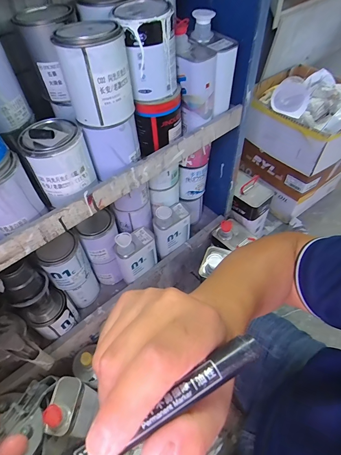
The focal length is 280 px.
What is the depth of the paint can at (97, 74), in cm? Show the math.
Edges: (82, 21), (115, 125)
Real size: about 17.8 cm
Size in the image = sqrt((115 - 82)^2 + (125 - 21)^2) = 109 px
Depth = focal length * real size / size in the image = 280 * 17.8 / 109 = 45.7 cm
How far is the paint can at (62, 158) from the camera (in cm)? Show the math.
Edges: (35, 122), (78, 198)
Real size: about 16.1 cm
Size in the image = sqrt((78 - 35)^2 + (198 - 122)^2) = 87 px
Depth = focal length * real size / size in the image = 280 * 16.1 / 87 = 51.8 cm
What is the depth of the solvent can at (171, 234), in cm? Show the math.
Edges: (162, 206), (162, 259)
Real size: about 16.3 cm
Size in the image = 259 - 206 = 53 px
Depth = focal length * real size / size in the image = 280 * 16.3 / 53 = 86.1 cm
